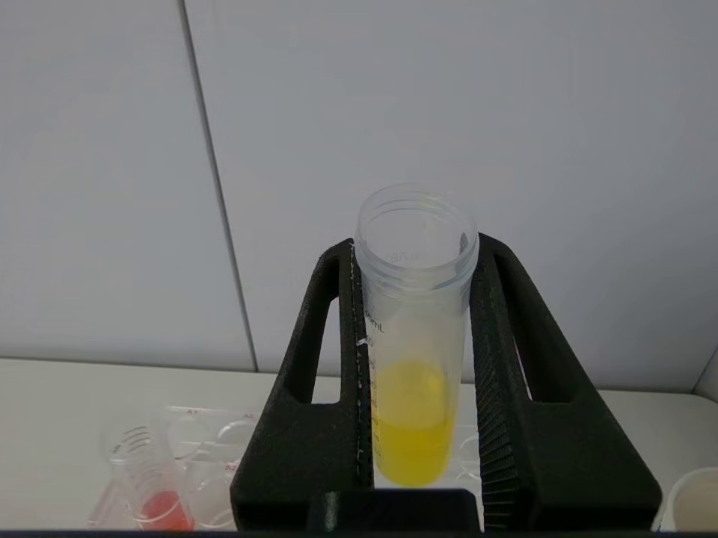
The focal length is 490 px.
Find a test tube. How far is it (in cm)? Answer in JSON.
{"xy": [134, 441], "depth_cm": 25.2}
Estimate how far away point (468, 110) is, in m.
0.299
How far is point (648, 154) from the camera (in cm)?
31.0
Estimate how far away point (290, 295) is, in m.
0.394
